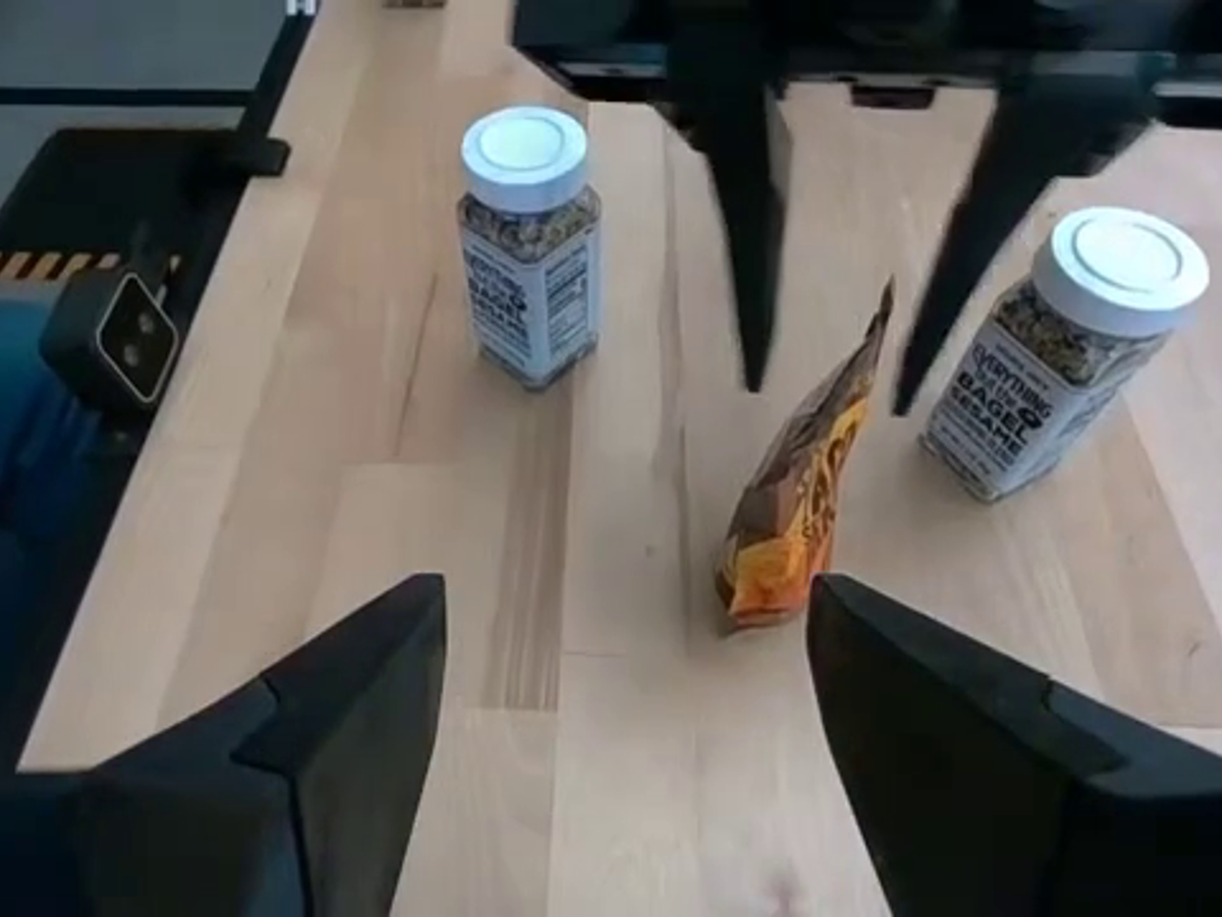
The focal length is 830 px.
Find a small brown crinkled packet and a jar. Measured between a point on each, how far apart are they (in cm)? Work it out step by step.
Small brown crinkled packet: at (780, 538), depth ≈ 23.9 cm
Jar: at (1080, 327), depth ≈ 25.2 cm
Offset in the image plane ≈ 11.7 cm
Depth offset = 25.2 - 23.9 = 1.3 cm
Distance = √(offset in the image plane² + depth offset²) = √(11.7² + 1.3²) = 11.8 cm
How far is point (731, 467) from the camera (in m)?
0.337
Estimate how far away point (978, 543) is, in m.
0.313
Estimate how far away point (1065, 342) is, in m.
0.259
